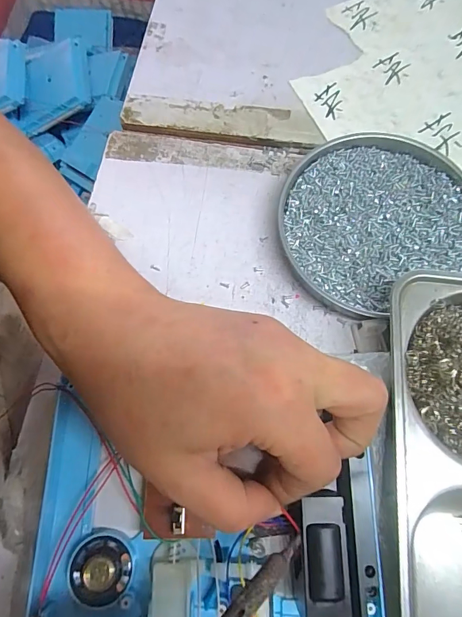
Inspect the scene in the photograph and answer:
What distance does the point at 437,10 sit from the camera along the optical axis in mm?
348

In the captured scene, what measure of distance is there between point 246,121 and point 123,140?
0.100 m

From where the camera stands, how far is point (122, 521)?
210 mm

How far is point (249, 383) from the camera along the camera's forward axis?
14.6cm

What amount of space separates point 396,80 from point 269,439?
0.318 meters

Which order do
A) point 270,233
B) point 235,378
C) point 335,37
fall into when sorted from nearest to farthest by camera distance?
point 235,378
point 270,233
point 335,37

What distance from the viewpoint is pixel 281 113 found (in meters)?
0.315

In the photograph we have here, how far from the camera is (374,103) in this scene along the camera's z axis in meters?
0.314

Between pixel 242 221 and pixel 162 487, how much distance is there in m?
0.196

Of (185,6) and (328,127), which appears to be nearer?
(328,127)

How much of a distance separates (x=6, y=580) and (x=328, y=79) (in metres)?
0.408

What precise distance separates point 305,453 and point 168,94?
0.297 metres

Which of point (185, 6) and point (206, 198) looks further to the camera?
point (185, 6)

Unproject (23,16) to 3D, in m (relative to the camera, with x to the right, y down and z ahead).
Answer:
(-0.562, -0.791, 1.074)

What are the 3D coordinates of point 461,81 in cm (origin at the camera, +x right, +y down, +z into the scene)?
(19.2, -18.9, 32.1)

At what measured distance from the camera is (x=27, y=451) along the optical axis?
0.238 m

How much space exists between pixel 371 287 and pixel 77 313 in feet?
0.615

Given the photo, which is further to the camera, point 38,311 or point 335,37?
point 335,37

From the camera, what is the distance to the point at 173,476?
15.4 cm

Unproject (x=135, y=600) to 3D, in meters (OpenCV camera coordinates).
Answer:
(-0.046, 0.139, 0.197)

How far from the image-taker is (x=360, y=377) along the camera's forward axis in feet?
0.557

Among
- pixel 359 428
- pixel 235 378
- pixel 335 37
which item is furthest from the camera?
pixel 335 37

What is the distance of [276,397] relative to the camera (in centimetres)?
14.5
